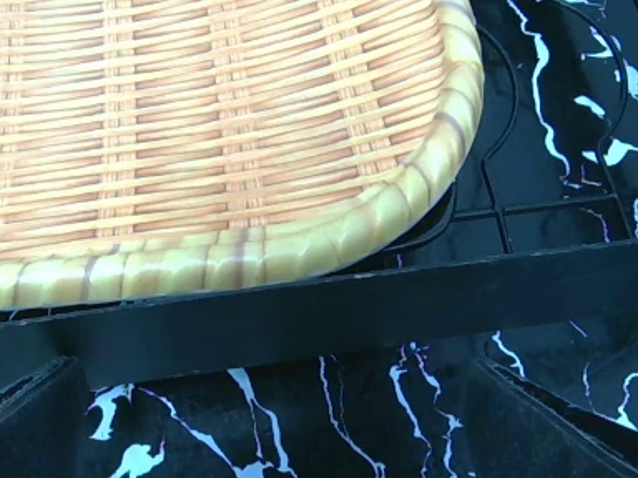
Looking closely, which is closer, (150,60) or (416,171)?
(416,171)

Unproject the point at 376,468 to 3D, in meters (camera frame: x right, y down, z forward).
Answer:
(0.016, 0.066, 0.182)

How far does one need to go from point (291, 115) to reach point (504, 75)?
4.41 inches

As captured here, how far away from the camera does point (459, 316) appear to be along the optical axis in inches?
6.54

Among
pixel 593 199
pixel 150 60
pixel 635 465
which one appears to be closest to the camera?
pixel 635 465

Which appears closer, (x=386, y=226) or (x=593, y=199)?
(x=386, y=226)

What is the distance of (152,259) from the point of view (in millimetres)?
139

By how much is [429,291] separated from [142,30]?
10.8 cm

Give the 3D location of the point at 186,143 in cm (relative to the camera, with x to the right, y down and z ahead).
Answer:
(-3.4, -2.4, 16.5)

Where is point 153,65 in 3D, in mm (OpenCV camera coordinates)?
(-45, -47, 178)

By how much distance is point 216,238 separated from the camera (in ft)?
0.48

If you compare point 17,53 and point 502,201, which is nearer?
point 17,53

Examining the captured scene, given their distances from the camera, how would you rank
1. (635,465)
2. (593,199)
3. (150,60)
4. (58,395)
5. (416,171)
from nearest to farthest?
(635,465) < (58,395) < (416,171) < (150,60) < (593,199)

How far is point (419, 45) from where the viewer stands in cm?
17.2

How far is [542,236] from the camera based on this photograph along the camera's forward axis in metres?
0.22

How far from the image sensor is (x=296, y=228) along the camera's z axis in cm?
14.5

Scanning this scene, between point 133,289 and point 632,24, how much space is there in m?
0.22

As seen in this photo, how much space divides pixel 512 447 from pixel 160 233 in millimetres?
89

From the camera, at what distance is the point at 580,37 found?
25.5cm

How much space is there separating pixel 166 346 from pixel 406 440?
77 millimetres

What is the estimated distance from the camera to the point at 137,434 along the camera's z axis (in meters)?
0.18

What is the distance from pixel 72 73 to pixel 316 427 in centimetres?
12.1

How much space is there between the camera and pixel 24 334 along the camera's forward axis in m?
0.14
